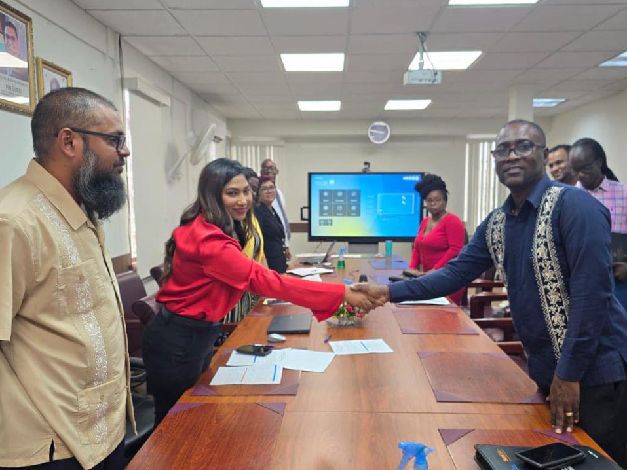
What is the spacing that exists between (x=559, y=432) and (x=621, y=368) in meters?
0.32

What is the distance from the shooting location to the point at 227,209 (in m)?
2.20

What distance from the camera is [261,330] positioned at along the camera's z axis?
242cm

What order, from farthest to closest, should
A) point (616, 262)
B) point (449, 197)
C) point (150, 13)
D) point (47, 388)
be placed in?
point (449, 197) > point (150, 13) > point (616, 262) > point (47, 388)

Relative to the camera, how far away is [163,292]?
1.99 m

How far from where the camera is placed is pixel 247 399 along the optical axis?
1.60m

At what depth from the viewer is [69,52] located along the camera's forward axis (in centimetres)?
345

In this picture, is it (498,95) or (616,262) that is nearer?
(616,262)

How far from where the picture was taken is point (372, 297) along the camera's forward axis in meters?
2.23

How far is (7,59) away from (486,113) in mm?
6920

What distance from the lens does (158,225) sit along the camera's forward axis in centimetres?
527

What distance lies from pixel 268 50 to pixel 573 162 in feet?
9.07

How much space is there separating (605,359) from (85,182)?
1.59m

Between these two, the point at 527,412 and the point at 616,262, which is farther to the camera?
the point at 616,262

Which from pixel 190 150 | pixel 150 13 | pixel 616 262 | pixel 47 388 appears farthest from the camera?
pixel 190 150

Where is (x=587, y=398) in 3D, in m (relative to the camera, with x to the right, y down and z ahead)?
(0.85, 0.51, 1.49)

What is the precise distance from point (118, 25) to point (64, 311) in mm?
3399

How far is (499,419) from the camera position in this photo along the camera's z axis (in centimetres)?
143

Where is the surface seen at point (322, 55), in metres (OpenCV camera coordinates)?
(0.08, -1.67, 4.67)

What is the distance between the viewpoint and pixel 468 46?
437 cm

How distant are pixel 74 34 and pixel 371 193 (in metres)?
3.48

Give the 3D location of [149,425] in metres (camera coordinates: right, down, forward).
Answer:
(-0.73, 0.85, 2.17)

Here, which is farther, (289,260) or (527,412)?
(289,260)
